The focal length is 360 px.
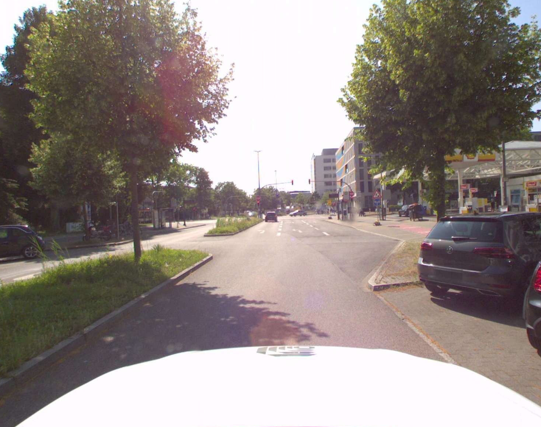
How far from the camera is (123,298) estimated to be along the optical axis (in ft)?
18.9

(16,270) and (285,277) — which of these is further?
(16,270)

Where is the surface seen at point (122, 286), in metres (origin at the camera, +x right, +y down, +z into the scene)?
(-2.74, 1.36, 6.77)

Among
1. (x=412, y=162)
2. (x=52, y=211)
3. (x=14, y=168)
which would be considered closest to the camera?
(x=412, y=162)

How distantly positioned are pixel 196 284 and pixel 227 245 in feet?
28.6

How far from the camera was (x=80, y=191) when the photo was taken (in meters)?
20.2

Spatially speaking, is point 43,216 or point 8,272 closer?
point 8,272

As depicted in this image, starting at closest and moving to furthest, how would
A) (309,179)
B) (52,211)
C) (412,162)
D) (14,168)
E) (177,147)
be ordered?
1. (412,162)
2. (177,147)
3. (52,211)
4. (14,168)
5. (309,179)

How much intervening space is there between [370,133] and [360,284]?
14.4 feet

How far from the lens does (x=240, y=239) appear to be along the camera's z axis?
64.3 ft

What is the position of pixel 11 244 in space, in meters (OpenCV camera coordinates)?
(-10.25, 1.23, 14.54)

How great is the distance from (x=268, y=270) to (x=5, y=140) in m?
31.3

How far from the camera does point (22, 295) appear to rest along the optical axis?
595 cm

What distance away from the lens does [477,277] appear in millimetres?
5045

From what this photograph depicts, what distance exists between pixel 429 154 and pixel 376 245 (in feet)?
22.3

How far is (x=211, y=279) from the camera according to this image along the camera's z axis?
811 centimetres

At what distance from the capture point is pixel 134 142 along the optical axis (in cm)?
795

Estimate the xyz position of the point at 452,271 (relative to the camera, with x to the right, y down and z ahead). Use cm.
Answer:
(280, 87, 541)

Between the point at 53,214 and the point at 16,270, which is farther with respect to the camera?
the point at 53,214

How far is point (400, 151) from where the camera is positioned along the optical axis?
9.40 metres

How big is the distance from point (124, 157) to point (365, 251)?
28.0ft

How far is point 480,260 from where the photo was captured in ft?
16.5

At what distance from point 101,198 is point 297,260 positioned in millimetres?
14674
